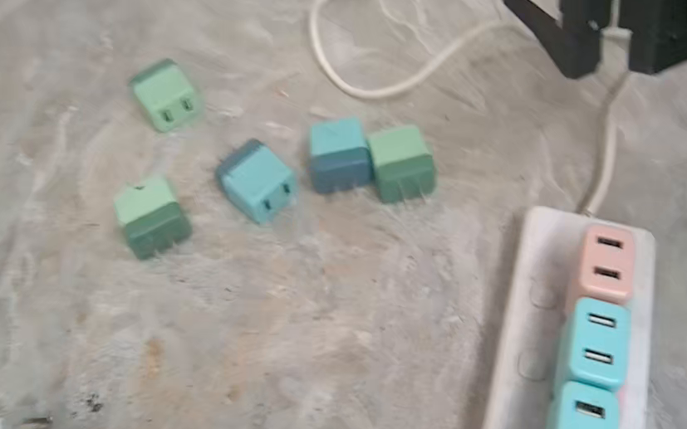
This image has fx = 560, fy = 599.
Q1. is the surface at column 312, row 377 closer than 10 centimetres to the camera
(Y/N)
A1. N

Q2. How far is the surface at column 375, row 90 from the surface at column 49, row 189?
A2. approximately 26.7 centimetres

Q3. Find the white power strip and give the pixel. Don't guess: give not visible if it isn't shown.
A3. column 506, row 391

